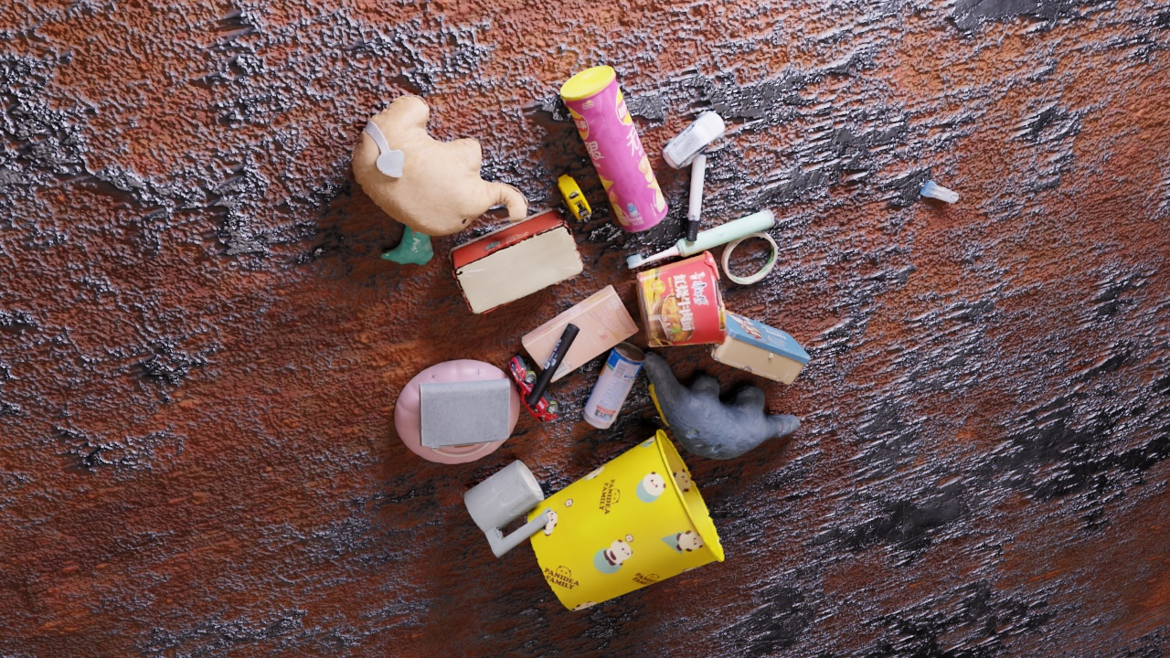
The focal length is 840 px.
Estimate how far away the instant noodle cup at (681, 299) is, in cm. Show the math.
Opposite edges: (703, 252), (702, 344)
Physical size ≈ 13.2 cm
Size in the image = sqrt((703 - 702)^2 + (344 - 252)^2) = 92 px
Depth = focal length * physical size / size in the image = 840 * 13.2 / 92 = 120.5 cm
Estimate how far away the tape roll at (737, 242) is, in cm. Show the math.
Opposite edges: (721, 257), (777, 257)
Physical size ≈ 8.4 cm
Size in the image = 777 - 721 = 56 px
Depth = focal length * physical size / size in the image = 840 * 8.4 / 56 = 126.0 cm
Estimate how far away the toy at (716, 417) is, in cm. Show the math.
Opposite edges: (646, 372), (800, 423)
Physical size ≈ 26.7 cm
Size in the image = sqrt((800 - 646)^2 + (423 - 372)^2) = 162 px
Depth = focal length * physical size / size in the image = 840 * 26.7 / 162 = 138.4 cm
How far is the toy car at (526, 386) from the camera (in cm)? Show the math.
Opposite edges: (510, 359), (556, 419)
Physical size ≈ 11.5 cm
Size in the image = sqrt((556 - 510)^2 + (419 - 359)^2) = 76 px
Depth = focal length * physical size / size in the image = 840 * 11.5 / 76 = 127.1 cm
